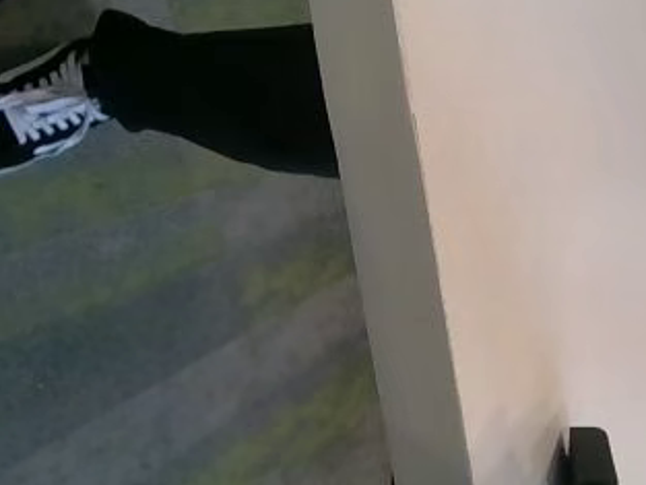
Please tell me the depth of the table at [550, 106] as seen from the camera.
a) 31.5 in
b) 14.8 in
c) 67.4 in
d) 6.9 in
d
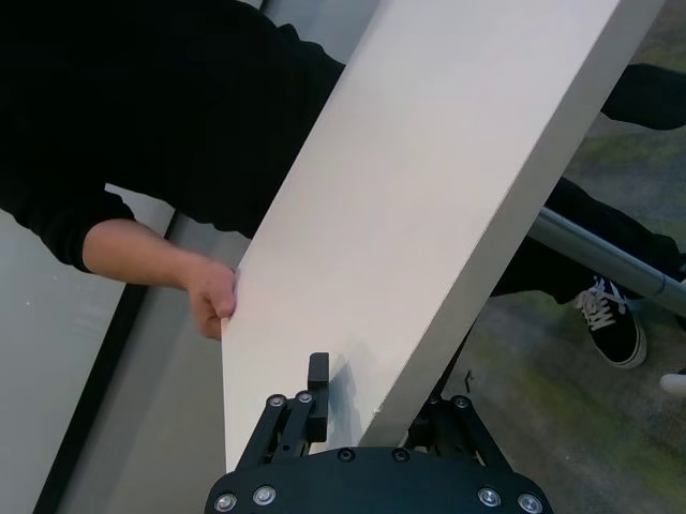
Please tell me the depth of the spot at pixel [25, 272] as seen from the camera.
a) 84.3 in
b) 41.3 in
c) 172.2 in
b
